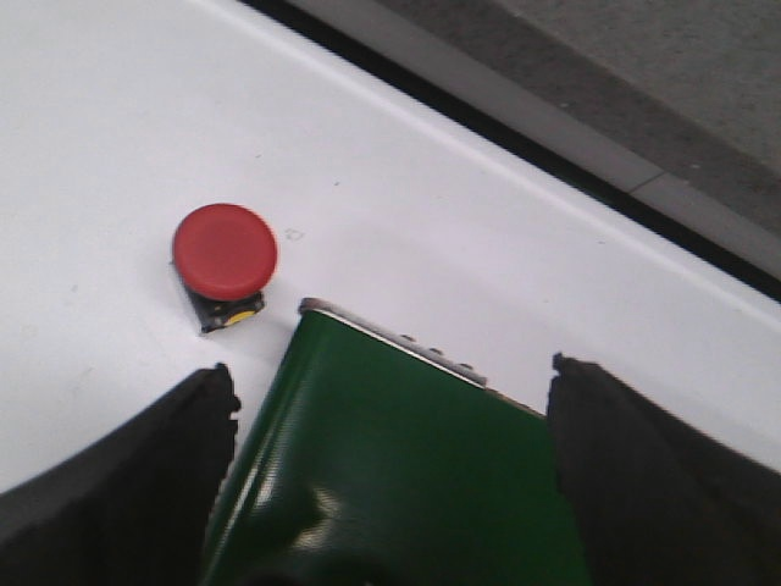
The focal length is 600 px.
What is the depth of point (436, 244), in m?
0.34
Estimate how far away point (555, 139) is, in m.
0.36
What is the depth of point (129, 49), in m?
0.31
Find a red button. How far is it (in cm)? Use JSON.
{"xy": [223, 244], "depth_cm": 22.6}
